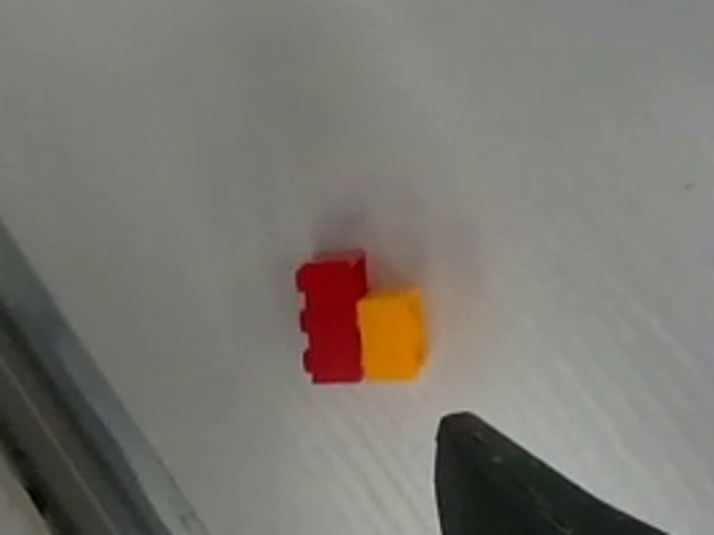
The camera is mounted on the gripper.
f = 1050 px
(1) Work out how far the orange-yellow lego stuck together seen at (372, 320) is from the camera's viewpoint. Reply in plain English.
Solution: About 197 millimetres from the camera.
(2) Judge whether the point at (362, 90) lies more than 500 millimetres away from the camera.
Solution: no
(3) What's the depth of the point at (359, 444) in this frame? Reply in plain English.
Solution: Somewhere near 217 millimetres.
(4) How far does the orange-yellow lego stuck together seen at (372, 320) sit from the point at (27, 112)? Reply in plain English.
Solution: Around 88 millimetres, point to point.
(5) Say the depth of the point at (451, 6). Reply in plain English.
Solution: It's about 200 millimetres away.
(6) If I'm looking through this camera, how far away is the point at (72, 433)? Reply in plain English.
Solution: Its depth is about 230 millimetres.
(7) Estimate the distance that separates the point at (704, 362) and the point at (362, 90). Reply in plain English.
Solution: roughly 83 millimetres
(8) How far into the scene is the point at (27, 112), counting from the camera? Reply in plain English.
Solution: Estimated at 218 millimetres.
